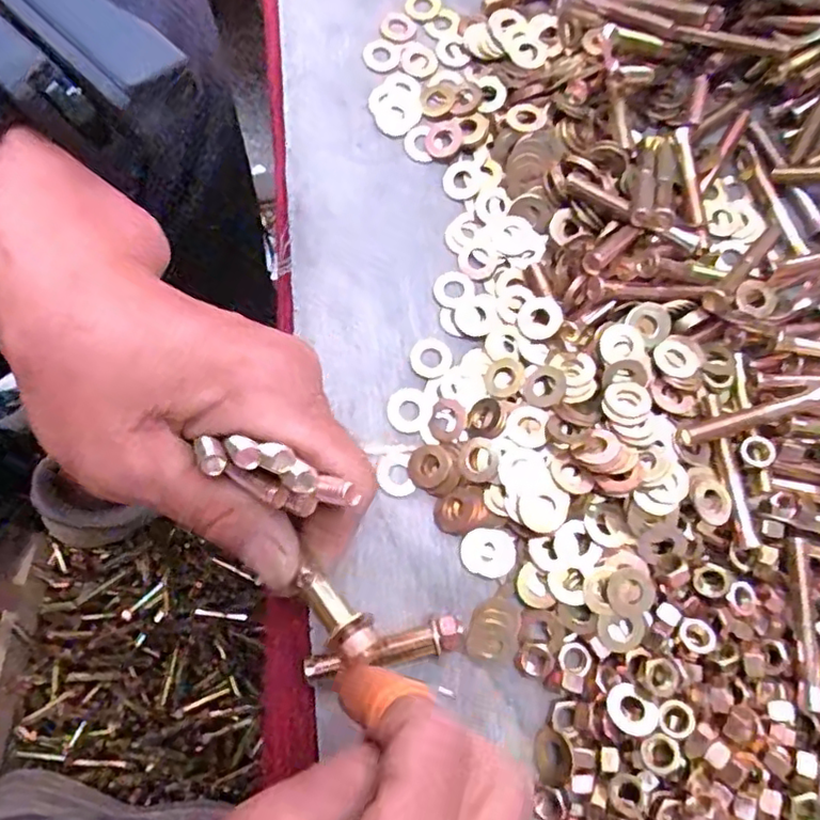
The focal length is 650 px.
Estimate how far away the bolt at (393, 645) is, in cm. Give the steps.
Edges: (305, 676), (463, 629)
Real size ~ 5.8 cm
Size in pixels = sqrt((463 - 305)**2 + (676 - 629)**2) = 165 px
Distance from the camera = focal length * real size / size in pixels = 650 * 5.8 / 165 = 22.8 cm
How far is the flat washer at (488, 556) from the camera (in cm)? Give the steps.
Edges: (459, 553), (516, 553)
Real size ~ 2.1 cm
Size in pixels = 516 - 459 = 57 px
Distance from the camera = focal length * real size / size in pixels = 650 * 2.1 / 57 = 23.9 cm
